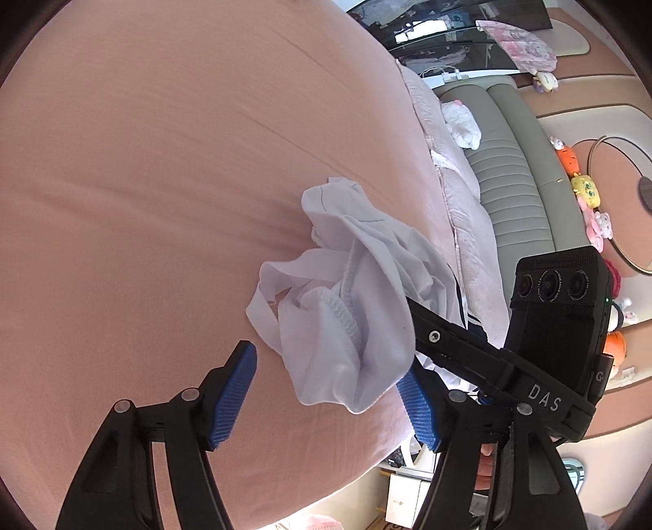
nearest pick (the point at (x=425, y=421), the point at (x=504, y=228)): the point at (x=425, y=421)
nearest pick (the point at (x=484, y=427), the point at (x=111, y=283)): the point at (x=484, y=427)
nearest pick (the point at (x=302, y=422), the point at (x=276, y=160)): the point at (x=302, y=422)
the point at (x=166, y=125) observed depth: 14.3 cm
